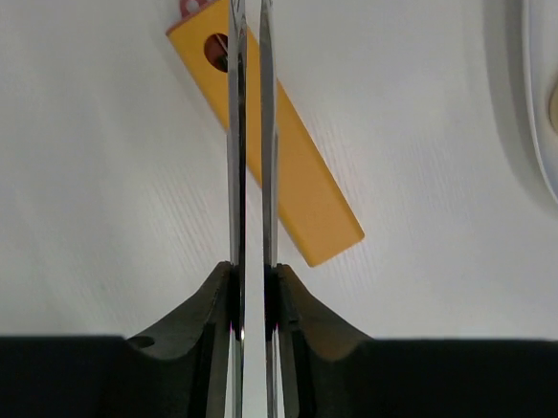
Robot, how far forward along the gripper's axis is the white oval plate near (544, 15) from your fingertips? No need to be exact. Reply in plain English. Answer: Moving straight along its axis, the tool tip reaches the level of the white oval plate near (544, 15) after 0.21 meters.
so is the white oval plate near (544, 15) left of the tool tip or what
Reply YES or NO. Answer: NO
